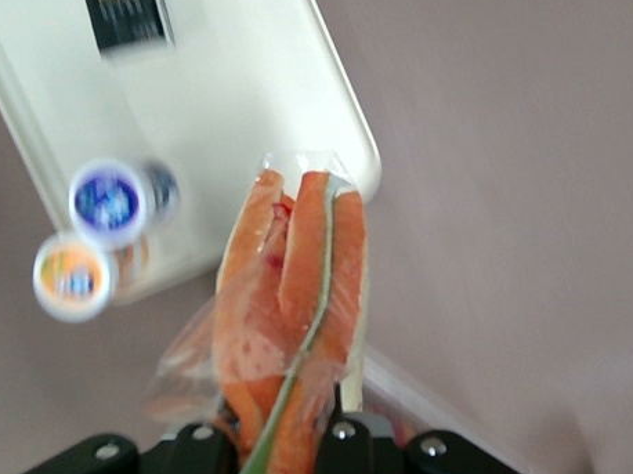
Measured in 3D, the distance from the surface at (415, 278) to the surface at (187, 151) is 8.5 in.
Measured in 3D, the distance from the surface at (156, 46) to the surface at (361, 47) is 6.4 in.
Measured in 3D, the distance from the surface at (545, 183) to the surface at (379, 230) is 5.6 in.
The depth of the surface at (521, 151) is 17.0 in.
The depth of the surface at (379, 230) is 17.5 in.
